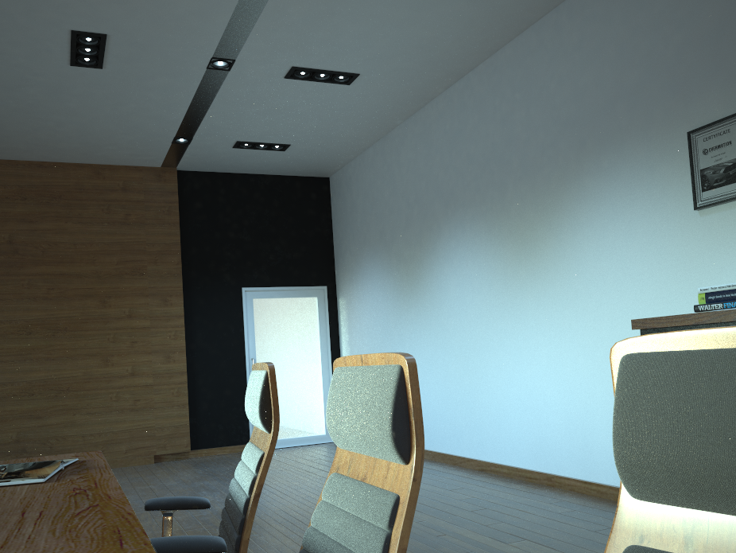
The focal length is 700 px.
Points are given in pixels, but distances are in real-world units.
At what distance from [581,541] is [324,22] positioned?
4.12 m

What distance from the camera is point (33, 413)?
8086mm

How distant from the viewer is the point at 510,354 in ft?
20.0

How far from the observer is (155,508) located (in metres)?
2.31

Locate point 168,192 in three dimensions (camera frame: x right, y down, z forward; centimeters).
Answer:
(-254, -106, 906)

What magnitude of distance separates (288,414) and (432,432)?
2.69 m

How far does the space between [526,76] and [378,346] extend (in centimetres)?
387

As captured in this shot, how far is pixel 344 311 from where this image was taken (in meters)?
9.64

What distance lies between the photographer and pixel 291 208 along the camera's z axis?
32.2ft

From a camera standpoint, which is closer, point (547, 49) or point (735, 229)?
point (735, 229)

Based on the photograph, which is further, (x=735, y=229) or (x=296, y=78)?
(x=296, y=78)

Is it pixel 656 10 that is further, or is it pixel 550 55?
pixel 550 55

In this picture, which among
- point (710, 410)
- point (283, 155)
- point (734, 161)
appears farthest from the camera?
point (283, 155)

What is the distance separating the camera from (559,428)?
5495 millimetres

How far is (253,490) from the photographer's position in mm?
1967

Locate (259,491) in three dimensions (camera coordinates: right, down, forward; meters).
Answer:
(-0.30, 0.60, 1.95)

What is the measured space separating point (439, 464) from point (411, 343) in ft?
4.63

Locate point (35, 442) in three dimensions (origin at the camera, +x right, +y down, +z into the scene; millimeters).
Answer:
(-3853, 1923, 8045)

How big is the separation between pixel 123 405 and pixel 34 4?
4.94 metres

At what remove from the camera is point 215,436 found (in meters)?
8.97

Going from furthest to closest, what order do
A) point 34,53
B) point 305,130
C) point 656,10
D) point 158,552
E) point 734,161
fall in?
point 305,130, point 34,53, point 656,10, point 734,161, point 158,552

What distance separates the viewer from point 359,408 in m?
1.41

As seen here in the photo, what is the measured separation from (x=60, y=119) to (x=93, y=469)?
5773 millimetres
